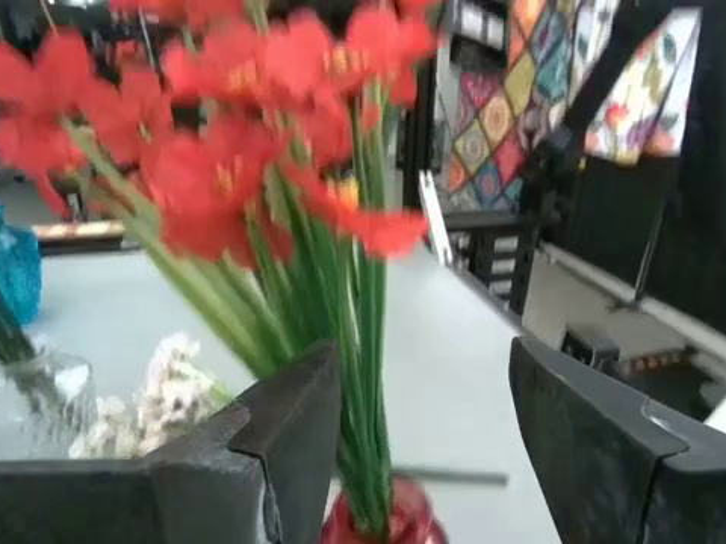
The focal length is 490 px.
The distance from the camera to the point at x=315, y=454 is 8.1 centimetres.
Taking depth into account, the point at x=315, y=454 and the point at x=693, y=204 are 281.7 centimetres apart.
The distance of the point at x=445, y=266 from the point at x=567, y=153 is about 32.1 centimetres.
Of the point at x=152, y=313 and the point at x=567, y=153, the more distant from the viewpoint is the point at x=567, y=153.
The point at x=152, y=313 and the point at x=584, y=505 sit about 58.5 centimetres from each other.
